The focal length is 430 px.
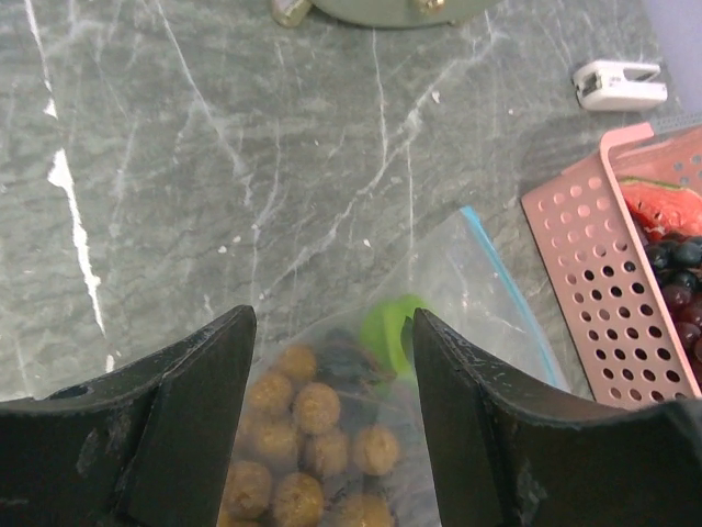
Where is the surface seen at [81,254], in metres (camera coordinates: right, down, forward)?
(-0.139, -0.006, 0.221)

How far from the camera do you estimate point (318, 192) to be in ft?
0.922

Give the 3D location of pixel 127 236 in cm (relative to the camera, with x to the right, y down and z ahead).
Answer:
(-12.0, -1.6, 23.1)

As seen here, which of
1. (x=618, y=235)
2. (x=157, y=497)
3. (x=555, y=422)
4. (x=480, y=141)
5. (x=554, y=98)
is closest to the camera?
(x=555, y=422)

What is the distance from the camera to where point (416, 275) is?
29.6cm

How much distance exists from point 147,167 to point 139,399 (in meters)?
0.203

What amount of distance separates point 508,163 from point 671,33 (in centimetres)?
36.4

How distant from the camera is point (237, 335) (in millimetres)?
132

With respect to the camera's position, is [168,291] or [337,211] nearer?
[168,291]

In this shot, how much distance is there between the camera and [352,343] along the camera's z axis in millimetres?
267

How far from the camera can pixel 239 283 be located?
0.249 metres

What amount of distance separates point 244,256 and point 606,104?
0.367 meters

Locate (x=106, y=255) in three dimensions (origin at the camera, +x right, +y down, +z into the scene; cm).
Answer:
(-12.9, -0.6, 22.6)

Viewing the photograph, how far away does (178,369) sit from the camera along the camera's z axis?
0.091m

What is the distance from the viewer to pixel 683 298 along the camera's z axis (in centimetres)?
28.0

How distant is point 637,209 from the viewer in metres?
0.382

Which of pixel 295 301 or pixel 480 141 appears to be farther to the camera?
pixel 480 141

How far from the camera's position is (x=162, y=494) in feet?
0.269

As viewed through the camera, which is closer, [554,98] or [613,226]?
[613,226]

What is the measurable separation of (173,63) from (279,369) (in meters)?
0.196

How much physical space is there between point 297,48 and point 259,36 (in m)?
0.027

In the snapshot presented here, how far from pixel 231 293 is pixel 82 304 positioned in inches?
2.94

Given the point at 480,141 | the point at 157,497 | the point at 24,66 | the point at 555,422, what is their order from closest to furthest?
the point at 555,422 < the point at 157,497 < the point at 24,66 < the point at 480,141
